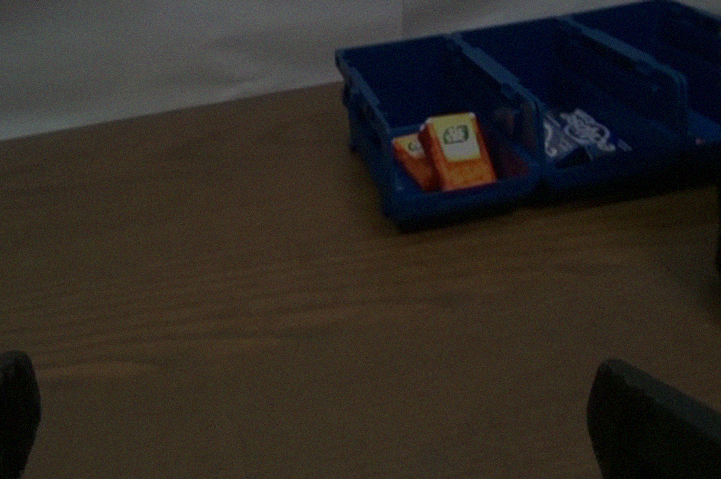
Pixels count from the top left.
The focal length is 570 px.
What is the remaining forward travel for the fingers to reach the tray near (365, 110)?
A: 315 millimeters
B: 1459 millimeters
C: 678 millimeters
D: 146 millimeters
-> A
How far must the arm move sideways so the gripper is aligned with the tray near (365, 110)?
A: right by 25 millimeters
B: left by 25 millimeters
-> A
